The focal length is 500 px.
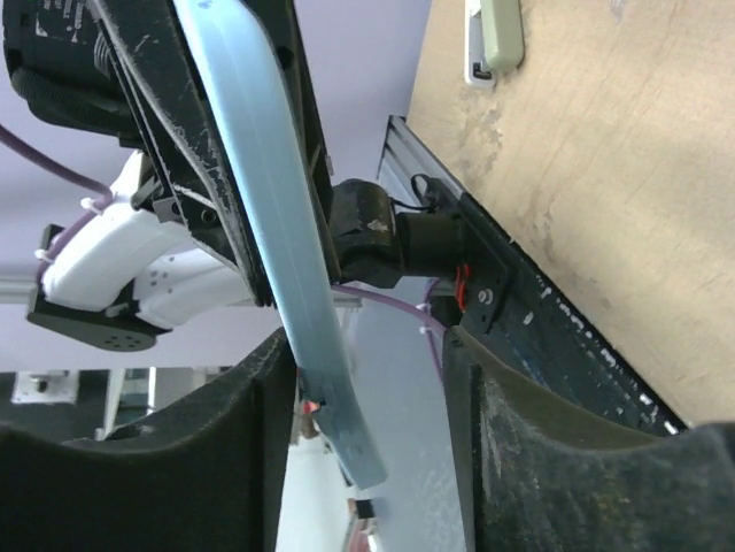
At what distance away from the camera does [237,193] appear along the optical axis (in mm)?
161

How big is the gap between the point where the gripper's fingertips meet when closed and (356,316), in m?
0.766

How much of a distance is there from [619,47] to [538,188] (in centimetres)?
11.1

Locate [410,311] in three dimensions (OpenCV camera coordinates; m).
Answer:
(0.050, 0.041, 0.580)

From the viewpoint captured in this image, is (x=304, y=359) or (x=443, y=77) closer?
(x=304, y=359)

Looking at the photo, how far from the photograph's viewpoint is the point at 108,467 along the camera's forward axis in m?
0.045

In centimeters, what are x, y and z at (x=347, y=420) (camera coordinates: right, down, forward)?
(-0.5, 3.8, 13.0)

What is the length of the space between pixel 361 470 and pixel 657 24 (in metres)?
0.294

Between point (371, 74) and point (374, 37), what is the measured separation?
0.152 feet

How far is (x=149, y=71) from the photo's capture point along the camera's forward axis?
16.6 centimetres

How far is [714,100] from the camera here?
24.6cm

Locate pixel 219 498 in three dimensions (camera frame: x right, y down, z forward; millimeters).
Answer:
(-21, 32, 72)

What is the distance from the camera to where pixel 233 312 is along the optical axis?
3.221 ft

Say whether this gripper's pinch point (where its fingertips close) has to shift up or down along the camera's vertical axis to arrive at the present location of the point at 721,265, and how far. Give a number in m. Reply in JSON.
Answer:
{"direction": "up", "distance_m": 0.023}

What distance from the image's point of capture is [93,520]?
1.82 inches

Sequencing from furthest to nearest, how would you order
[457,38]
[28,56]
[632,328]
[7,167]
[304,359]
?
[7,167]
[457,38]
[632,328]
[28,56]
[304,359]

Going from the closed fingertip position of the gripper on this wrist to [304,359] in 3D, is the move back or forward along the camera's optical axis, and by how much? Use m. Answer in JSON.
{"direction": "back", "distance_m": 0.032}

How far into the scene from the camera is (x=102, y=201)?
1.224 ft

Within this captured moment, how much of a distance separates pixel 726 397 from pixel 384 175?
0.577 meters

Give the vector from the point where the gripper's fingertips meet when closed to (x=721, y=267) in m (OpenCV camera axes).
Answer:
(0.174, -0.022, 0.091)

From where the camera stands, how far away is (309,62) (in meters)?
0.644

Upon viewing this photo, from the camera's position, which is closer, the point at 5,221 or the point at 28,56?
the point at 28,56

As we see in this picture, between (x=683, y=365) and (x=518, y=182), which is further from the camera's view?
(x=518, y=182)

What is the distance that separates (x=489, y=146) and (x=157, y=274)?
331 millimetres

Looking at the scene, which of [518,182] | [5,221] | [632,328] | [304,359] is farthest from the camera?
[5,221]

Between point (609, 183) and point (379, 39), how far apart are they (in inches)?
16.98

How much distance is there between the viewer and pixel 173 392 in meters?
1.232
